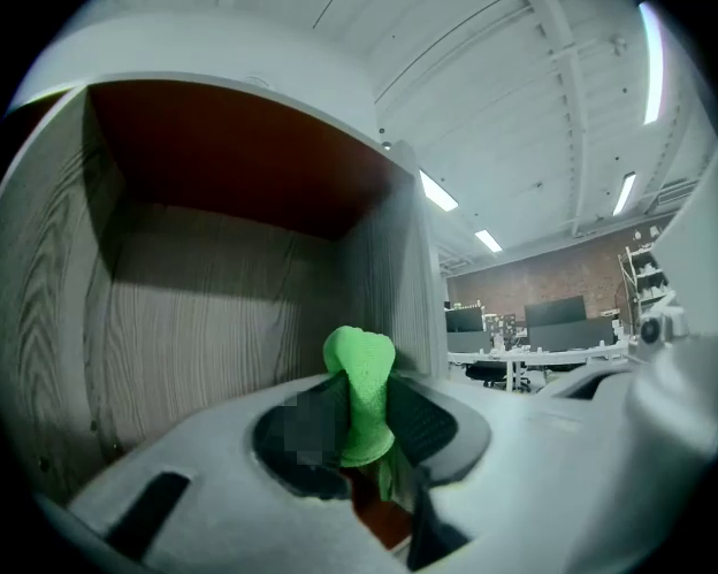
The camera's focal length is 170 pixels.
Estimate how far the point at x=220, y=175 lies from the roll at x=359, y=415 in the physical scene. Answer in cm. Leave out the unit.
Answer: 20.3
Calculate the distance from the cloth at x=359, y=354 to the point at x=438, y=211. Answer in cm. Leave out the unit.
Answer: 301.7
What's the distance from my viewpoint to the point at x=234, y=316 in cm? Leave out the unit.
Answer: 14.4
